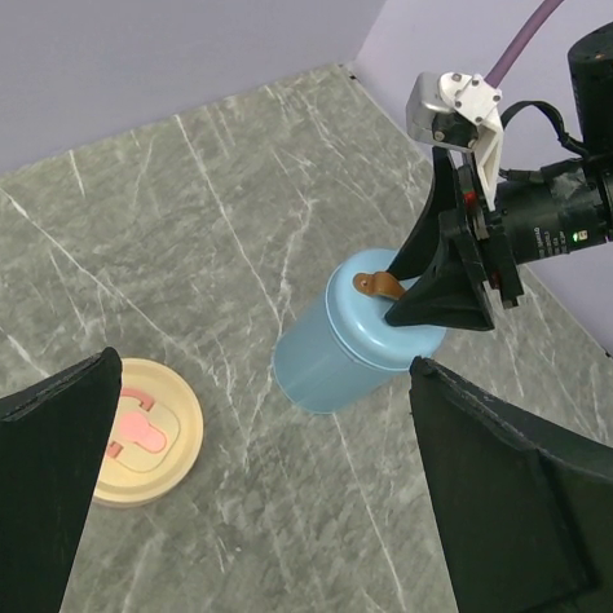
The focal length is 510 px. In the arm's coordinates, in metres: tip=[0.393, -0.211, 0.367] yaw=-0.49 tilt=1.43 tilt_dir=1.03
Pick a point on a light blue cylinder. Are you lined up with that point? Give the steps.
Light blue cylinder: pixel (342, 351)
Spot straight below the gripper: (140, 520)
Offset right in the image ~ 0.132 m
Offset up in the image ~ 0.124 m
Image right, in the arm's axes = (cos(yaw), sin(yaw)) = (cos(-0.49), sin(-0.49)) = (0.882, -0.471)
Image up, in the arm's axes = (-sin(yaw), cos(yaw)) = (0.471, 0.882)
Move = offset right * image right + offset up * image up = 0.132 * (0.882, -0.471) + 0.124 * (0.471, 0.882) = (0.175, 0.047) m
Goal = tip + move = (0.393, -0.211) + (0.175, 0.047) = (0.568, -0.164) m
Length of the move = sqrt(0.175**2 + 0.047**2) = 0.181 m
Lined up (within 0.02 m)? 0.181 >= 0.02, so no
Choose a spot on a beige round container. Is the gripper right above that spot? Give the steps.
Beige round container: pixel (154, 444)
Spot straight below the gripper: (140, 520)
Offset right in the image ~ -0.003 m
Offset up in the image ~ 0.048 m
Image right, in the arm's axes = (cos(yaw), sin(yaw)) = (cos(-0.49), sin(-0.49)) = (0.882, -0.471)
Image up, in the arm's axes = (-sin(yaw), cos(yaw)) = (0.471, 0.882)
Move = offset right * image right + offset up * image up = -0.003 * (0.882, -0.471) + 0.048 * (0.471, 0.882) = (0.020, 0.044) m
Goal = tip + move = (0.393, -0.211) + (0.020, 0.044) = (0.413, -0.167) m
Length of the move = sqrt(0.020**2 + 0.044**2) = 0.048 m
Lined up (within 0.02 m)? 0.048 >= 0.02, so no
